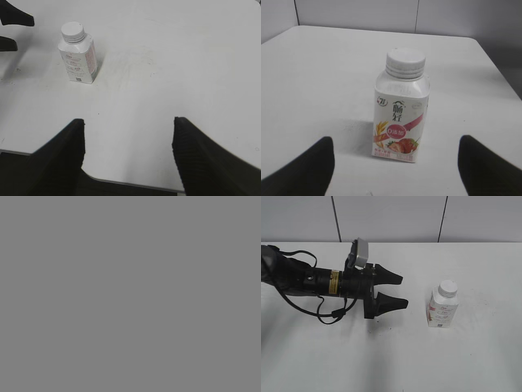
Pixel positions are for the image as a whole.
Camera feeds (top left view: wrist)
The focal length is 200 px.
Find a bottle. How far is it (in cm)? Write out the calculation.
Position in the image: (79, 55)
Edge pixels: (72, 21), (81, 82)
Size in the image = sqrt((81 - 72)^2 + (82 - 21)^2) = 62 px
Actual size ≈ 12.5 cm
Distance from the camera = focal length * actual size / size in the image = 200 * 12.5 / 62 = 40.3 cm
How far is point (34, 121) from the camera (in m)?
0.383
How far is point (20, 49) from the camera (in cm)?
50.5
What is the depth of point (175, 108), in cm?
39.7
